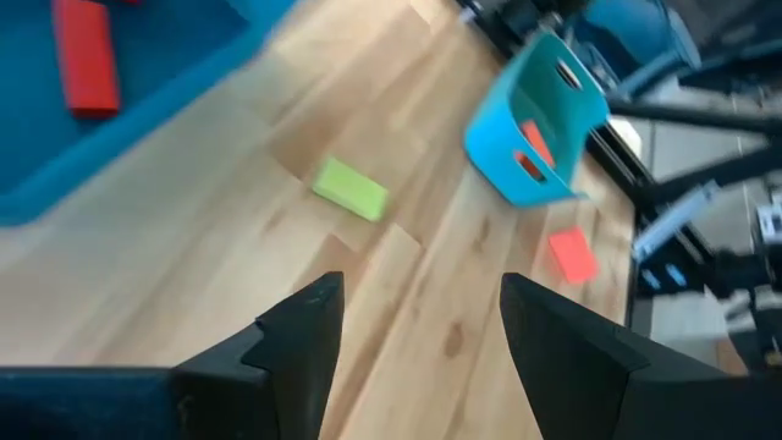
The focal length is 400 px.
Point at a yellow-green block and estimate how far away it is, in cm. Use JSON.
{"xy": [348, 188], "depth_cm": 32.9}
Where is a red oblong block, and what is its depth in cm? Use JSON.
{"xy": [86, 53], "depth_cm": 24.2}
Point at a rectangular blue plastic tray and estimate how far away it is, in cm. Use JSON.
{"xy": [183, 40], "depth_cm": 29.6}
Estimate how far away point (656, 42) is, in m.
1.576
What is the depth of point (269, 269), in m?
0.285
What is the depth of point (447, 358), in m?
0.351
